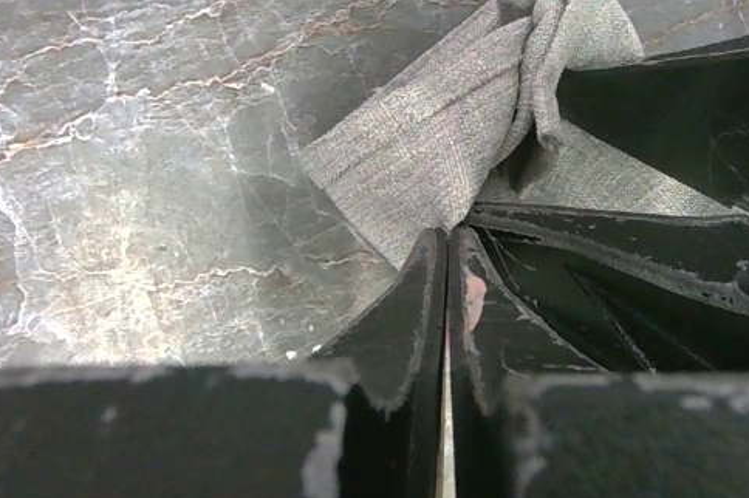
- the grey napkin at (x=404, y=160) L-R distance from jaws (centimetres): 1.0 left
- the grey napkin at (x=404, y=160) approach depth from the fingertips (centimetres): 1.5
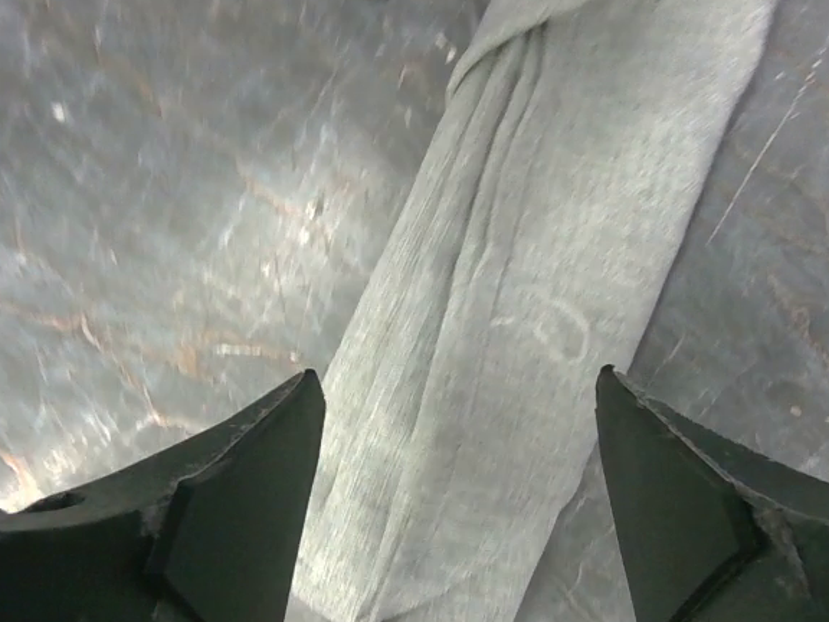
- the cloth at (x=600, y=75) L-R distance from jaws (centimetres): 4.9 right
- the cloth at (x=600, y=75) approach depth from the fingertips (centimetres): 11.9
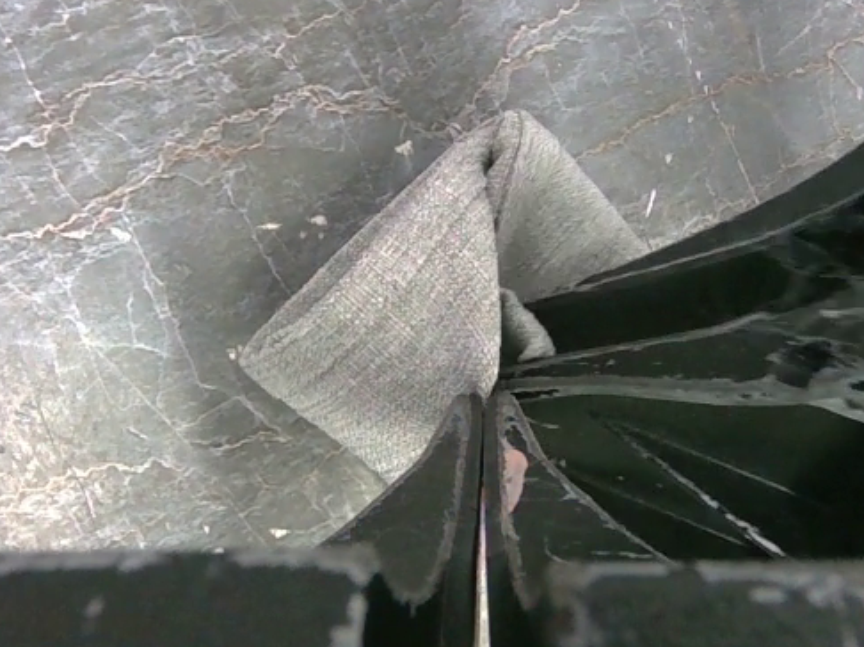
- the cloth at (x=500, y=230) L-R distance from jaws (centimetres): 0.4 right
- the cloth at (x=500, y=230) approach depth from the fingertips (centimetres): 3.7
